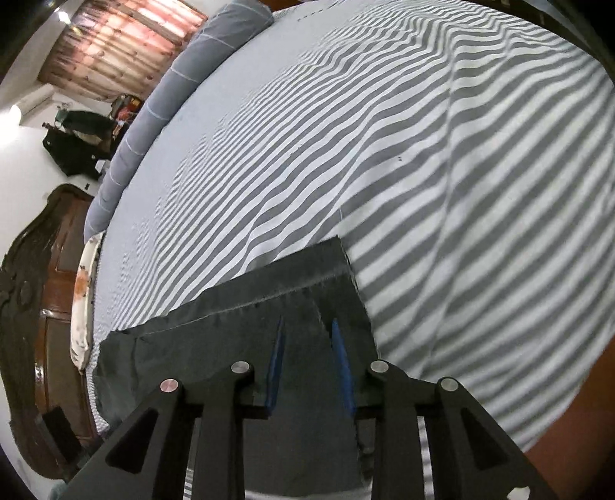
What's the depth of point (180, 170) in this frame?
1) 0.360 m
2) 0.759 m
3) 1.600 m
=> 1) 0.360 m
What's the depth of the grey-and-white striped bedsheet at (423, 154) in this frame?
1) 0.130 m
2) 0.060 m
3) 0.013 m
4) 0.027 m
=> 1) 0.130 m
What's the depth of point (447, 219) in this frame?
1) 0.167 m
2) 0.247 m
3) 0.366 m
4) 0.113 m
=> 4) 0.113 m
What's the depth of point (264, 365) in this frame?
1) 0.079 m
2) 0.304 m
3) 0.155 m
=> 1) 0.079 m
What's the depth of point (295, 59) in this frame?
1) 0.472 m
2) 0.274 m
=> 2) 0.274 m
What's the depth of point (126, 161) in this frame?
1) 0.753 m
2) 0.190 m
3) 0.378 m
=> 1) 0.753 m
